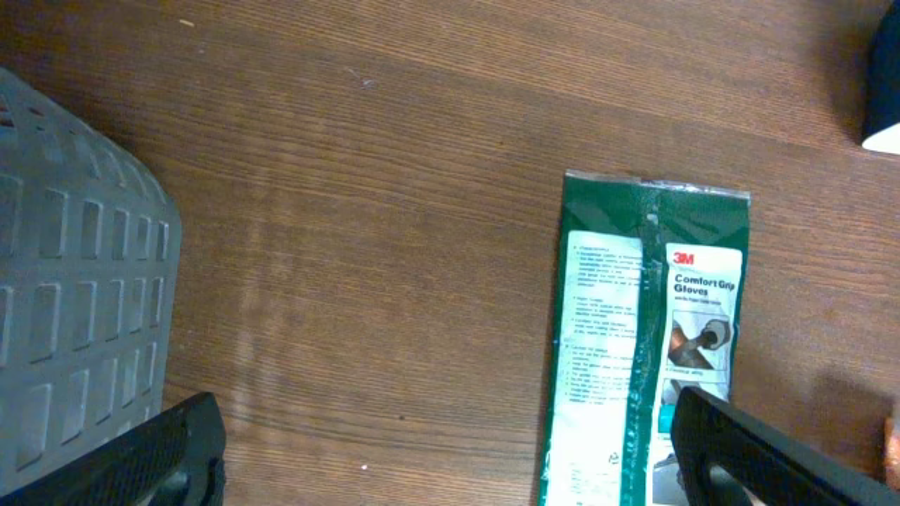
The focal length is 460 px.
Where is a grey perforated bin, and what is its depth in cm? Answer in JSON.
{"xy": [89, 212], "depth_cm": 19.8}
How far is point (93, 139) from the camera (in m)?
0.21
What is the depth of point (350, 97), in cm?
32.1
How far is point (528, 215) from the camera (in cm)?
32.9
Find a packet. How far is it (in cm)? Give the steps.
Position in the image: (654, 234)
Edge pixels: (554, 338), (733, 354)
Size in the image = sqrt((733 - 554)^2 + (354 - 338)^2) = 180 px
Real size ≈ 12.9 cm
Depth = focal length * real size / size in the image = 460 * 12.9 / 180 = 33.0 cm
